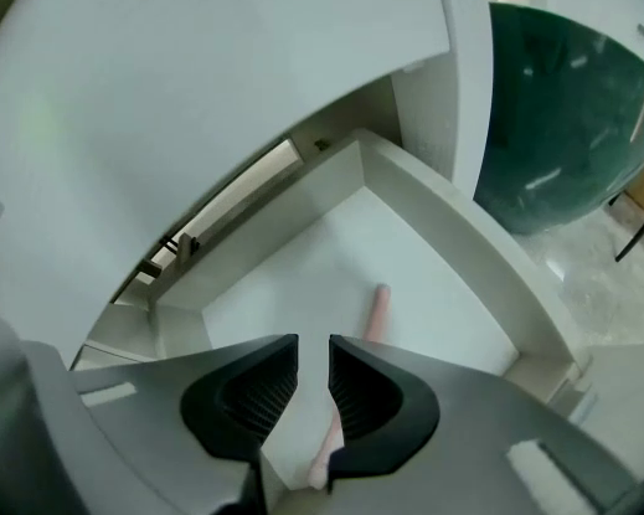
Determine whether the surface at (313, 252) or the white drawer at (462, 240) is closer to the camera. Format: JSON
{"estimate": "white drawer at (462, 240)"}
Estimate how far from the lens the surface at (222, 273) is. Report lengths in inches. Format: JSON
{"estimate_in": 6.3}
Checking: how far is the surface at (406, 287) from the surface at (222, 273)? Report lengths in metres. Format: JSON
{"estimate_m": 0.160}
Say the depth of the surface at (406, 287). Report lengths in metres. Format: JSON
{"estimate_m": 0.141}
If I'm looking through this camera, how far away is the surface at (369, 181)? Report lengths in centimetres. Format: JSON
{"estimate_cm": 16.2}
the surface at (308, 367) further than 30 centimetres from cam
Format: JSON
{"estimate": false}
